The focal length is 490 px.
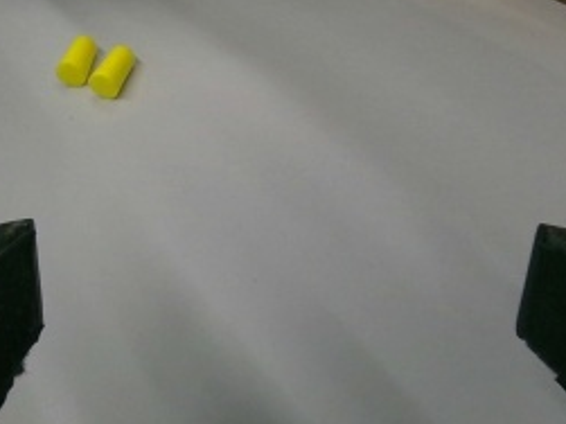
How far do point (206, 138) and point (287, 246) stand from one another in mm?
56

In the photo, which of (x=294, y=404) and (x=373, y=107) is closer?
(x=294, y=404)

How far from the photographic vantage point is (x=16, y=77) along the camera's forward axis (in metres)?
0.207

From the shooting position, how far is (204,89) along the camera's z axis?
198 mm

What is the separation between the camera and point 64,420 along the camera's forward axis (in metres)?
0.128

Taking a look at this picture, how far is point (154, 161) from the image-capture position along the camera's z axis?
0.583ft

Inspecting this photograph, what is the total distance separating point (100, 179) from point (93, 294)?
0.046 m

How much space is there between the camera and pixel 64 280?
5.95 inches

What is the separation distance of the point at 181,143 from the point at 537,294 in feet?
0.433

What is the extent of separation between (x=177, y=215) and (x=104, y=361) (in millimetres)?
52

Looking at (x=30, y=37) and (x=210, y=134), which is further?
(x=30, y=37)

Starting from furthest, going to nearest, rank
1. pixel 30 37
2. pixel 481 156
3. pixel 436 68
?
pixel 30 37, pixel 436 68, pixel 481 156

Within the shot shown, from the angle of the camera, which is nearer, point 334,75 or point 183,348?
point 183,348

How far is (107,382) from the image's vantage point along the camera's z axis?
0.439 feet

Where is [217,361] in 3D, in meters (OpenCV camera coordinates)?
(-0.018, 0.042, 0.137)

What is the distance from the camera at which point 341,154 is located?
17.7 cm

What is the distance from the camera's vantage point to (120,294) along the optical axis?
148 mm

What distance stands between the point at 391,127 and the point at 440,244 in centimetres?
5.0

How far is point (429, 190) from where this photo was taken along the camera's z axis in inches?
6.58

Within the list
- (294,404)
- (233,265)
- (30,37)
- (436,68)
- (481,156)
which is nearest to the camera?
(294,404)

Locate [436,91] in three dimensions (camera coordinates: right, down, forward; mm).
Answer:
(58, -46, 192)

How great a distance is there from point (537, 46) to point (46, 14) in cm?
22.5

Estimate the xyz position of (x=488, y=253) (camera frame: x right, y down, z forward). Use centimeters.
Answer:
(6.1, 1.2, 15.4)
